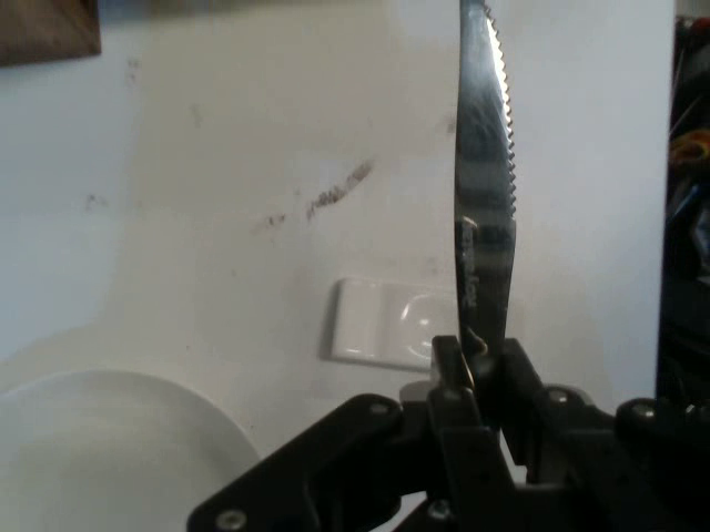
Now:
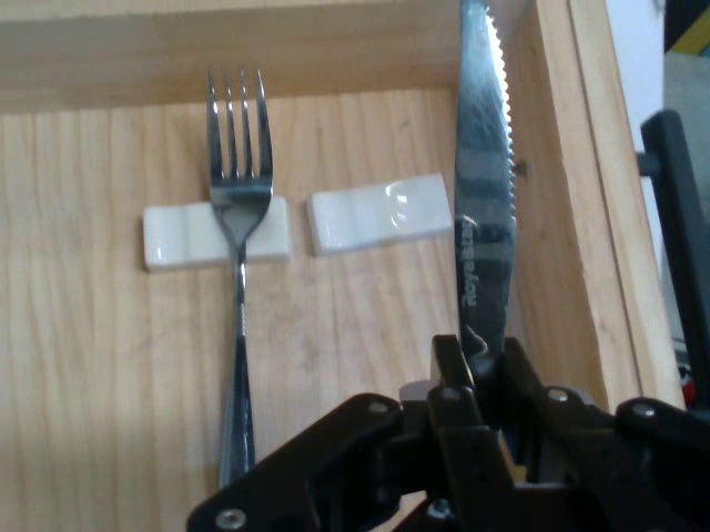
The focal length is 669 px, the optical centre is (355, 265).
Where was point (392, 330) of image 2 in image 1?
out of view
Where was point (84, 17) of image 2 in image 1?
out of view
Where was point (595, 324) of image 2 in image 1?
out of view
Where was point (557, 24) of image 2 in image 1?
out of view
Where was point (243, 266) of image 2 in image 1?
out of view
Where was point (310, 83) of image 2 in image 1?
out of view
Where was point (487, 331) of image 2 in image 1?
moved
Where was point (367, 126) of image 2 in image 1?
out of view
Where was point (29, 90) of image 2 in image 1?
out of view
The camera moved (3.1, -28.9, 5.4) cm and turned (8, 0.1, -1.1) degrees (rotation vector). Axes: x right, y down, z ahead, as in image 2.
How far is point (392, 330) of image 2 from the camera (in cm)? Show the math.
In image 1: out of view, so can't triangulate
Depth ≈ 36.1 cm
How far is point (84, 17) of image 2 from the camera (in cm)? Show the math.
In image 1: out of view, so can't triangulate
Depth ≈ 29.1 cm
